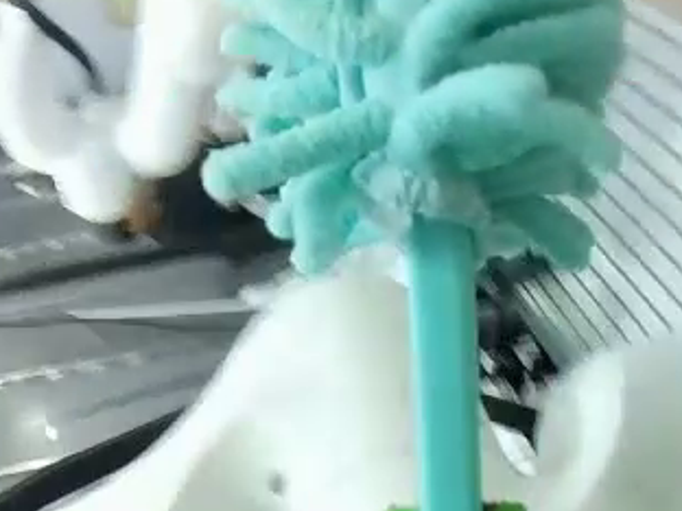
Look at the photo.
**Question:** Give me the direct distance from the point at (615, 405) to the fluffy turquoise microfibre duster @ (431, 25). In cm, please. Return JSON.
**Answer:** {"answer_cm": 27.6}

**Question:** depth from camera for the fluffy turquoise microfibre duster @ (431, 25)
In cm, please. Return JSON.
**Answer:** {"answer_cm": 11.1}

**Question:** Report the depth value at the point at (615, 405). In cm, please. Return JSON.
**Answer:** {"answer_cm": 34.2}

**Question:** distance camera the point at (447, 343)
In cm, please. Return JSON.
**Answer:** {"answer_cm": 11.2}

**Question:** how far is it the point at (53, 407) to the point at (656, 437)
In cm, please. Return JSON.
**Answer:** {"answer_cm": 364.4}

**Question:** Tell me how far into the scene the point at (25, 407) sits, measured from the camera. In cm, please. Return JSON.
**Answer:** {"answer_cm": 356.2}

